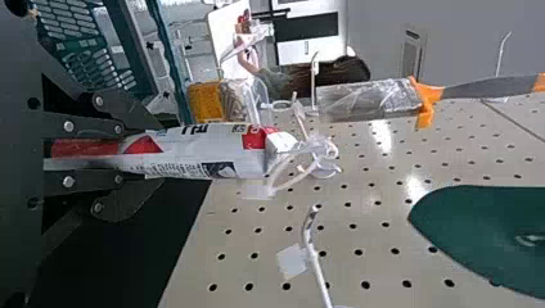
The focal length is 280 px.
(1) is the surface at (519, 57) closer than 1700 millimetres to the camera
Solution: no
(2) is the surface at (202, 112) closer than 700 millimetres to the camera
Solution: yes
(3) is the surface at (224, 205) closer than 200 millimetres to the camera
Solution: no
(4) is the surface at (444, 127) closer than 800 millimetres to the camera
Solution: yes
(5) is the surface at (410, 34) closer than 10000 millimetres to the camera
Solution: yes
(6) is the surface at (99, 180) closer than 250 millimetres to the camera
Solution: yes
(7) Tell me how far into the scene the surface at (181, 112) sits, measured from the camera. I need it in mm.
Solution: 312 millimetres
